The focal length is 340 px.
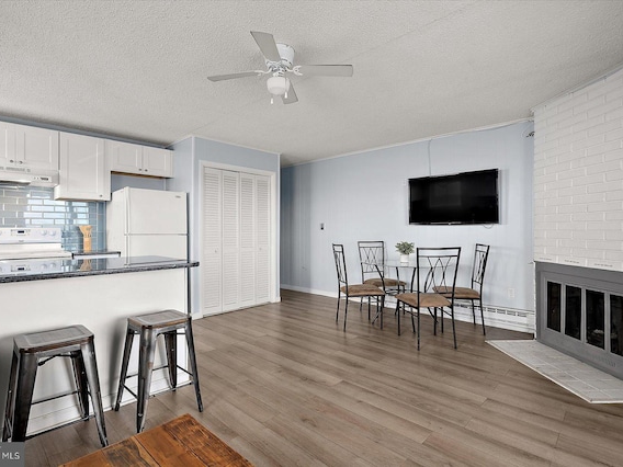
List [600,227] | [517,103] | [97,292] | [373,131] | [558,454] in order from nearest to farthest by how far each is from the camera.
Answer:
[558,454] < [97,292] < [600,227] < [517,103] < [373,131]

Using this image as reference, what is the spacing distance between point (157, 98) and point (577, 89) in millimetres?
3899

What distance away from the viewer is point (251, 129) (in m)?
4.44

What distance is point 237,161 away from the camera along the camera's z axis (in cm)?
516

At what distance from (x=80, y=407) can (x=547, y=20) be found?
378cm

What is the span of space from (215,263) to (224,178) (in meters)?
1.27

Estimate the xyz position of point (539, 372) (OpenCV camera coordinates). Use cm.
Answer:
(188, 115, 293)

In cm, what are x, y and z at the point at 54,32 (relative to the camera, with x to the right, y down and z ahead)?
(-168, -131, 218)

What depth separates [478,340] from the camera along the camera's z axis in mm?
3774

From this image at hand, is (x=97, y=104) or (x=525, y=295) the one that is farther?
(x=525, y=295)

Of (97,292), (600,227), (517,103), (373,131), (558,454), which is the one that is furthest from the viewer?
(373,131)

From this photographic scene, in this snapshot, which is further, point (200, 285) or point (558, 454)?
point (200, 285)

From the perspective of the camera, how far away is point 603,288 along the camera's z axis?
116 inches

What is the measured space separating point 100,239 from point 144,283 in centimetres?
267

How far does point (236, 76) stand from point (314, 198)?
4.20 metres

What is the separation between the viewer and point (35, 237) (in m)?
3.95

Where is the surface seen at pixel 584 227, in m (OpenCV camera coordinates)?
(2.37, -0.05, 3.09)

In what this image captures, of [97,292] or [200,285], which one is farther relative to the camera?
[200,285]

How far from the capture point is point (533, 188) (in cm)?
384

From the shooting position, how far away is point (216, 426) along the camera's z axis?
209 cm

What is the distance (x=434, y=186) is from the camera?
4.84 meters

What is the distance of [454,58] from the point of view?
8.67 feet

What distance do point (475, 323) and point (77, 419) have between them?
4.15 meters
